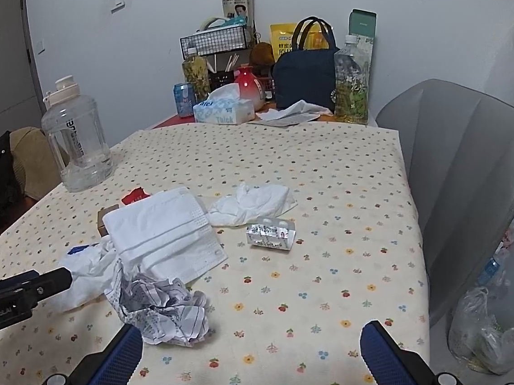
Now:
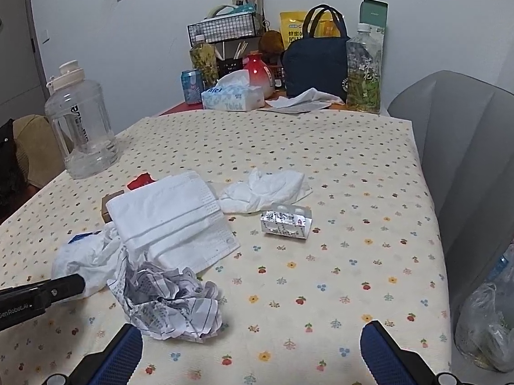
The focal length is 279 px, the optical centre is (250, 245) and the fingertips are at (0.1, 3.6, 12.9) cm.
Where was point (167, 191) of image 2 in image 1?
[159, 206]
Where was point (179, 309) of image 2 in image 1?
[169, 316]
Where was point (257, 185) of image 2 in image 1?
[244, 199]
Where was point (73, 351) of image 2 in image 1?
[72, 356]
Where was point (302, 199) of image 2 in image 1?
[287, 212]
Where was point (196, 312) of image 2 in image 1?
[185, 318]
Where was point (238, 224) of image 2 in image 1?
[226, 236]
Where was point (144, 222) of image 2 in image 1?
[138, 235]
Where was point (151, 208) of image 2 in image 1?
[144, 223]
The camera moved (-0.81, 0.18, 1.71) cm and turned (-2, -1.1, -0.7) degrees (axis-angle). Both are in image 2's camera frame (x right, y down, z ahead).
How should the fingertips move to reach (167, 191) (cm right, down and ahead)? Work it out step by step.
In image 1: (159, 206)
Lens distortion: small
With the camera's turn undone = (159, 206) rotated by (2, 1.1, 0.7) degrees = (165, 195)
Parallax in y = 195 − 191 = 4 px, too small to triangulate
Depth by eye ≈ 24.8 cm
Right of the camera ≈ -7.7 cm
Down from the camera ≈ -5.0 cm
Offset = (right, down, depth) − fingertips = (-7.7, -5.0, 24.8) − (0.1, 3.6, 12.9) = (-7.8, -8.6, 11.9) cm
Between the fingers? no
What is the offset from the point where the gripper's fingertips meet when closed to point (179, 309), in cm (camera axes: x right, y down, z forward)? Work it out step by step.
In image 1: (169, 316)
Lens distortion: small
With the camera's turn undone = (169, 316) rotated by (2, 1.1, 0.7) degrees = (175, 304)
Parallax in y = 304 − 309 = -5 px, too small to triangulate
Depth by eye ≈ 17.0 cm
Right of the camera ≈ -4.5 cm
Down from the camera ≈ 4.1 cm
Offset = (right, down, depth) − fingertips = (-4.5, 4.1, 17.0) − (0.1, 3.6, 12.9) = (-4.6, 0.5, 4.1) cm
Between the fingers? no
